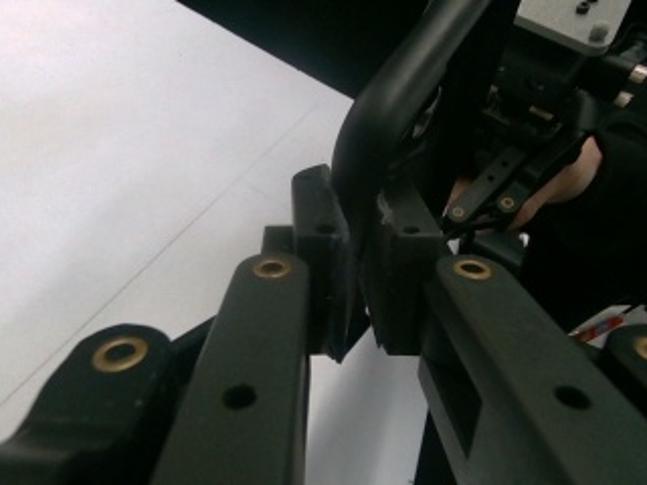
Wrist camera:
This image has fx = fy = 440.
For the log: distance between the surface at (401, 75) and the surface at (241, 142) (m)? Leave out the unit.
0.337
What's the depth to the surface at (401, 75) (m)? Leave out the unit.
0.087
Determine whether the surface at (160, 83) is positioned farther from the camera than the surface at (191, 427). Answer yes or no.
yes
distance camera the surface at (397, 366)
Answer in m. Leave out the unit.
0.301
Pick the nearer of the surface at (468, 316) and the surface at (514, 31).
surface at (468, 316)
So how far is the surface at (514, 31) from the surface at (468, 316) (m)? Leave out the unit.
0.169
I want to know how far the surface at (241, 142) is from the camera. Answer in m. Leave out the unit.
0.406
